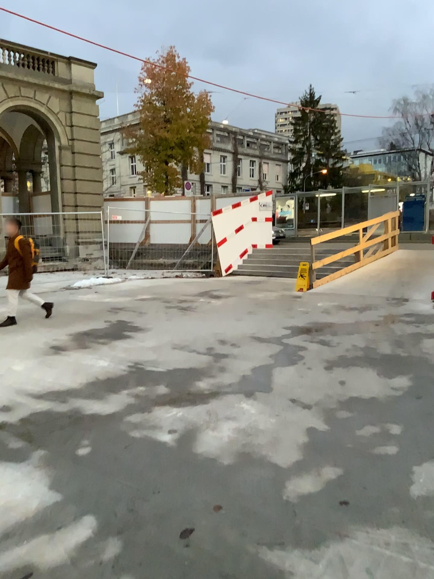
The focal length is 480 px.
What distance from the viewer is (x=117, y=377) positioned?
4.66 meters

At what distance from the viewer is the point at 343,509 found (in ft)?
7.92

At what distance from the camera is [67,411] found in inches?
151

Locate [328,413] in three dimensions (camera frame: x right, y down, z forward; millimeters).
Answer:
(837, 979, 3598)

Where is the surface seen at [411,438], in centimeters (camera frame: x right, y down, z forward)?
(128, 102, 314)

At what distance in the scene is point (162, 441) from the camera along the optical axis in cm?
325

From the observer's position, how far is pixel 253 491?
2.61 meters

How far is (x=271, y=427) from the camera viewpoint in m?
3.41

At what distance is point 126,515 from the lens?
2.44 m

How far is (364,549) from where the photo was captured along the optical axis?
2.11 m

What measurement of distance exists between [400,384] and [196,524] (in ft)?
8.04

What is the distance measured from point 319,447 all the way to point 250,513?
823 millimetres

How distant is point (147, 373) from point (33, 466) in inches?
73.1

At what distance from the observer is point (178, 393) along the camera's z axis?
13.7ft

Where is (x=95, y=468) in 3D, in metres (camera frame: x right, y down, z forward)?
(-0.74, 1.12, 2.92)
